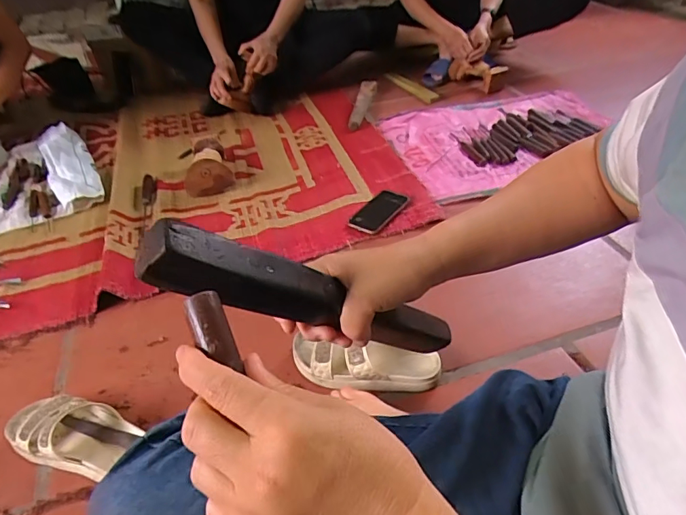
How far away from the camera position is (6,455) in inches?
25.30

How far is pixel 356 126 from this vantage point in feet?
4.25

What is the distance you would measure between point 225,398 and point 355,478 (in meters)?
0.07

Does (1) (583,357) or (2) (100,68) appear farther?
(2) (100,68)

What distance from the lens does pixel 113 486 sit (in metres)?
0.28

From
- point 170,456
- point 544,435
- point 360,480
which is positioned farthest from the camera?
point 544,435

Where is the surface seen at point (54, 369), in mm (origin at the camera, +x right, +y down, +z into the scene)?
(-461, 180, 752)

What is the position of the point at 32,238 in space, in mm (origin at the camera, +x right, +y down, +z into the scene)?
(-663, -40, 1003)

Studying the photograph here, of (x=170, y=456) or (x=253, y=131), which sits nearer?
(x=170, y=456)

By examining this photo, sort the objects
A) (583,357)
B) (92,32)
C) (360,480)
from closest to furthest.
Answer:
1. (360,480)
2. (583,357)
3. (92,32)

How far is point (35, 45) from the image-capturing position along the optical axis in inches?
65.90

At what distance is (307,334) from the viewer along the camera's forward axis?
1.227 ft

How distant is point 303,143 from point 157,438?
1.06 meters

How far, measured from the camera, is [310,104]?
1.42 m

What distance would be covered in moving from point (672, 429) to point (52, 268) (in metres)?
1.03

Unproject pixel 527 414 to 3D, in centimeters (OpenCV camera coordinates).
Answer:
(14.6, 12.4, 37.2)

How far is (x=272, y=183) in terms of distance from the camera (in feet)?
3.78

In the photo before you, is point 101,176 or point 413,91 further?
point 413,91

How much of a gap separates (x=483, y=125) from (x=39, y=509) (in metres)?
1.24

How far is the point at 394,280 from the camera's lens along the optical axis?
0.35 m

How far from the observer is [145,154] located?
1.25 m

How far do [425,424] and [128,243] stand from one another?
0.81 meters

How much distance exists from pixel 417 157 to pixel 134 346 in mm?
773
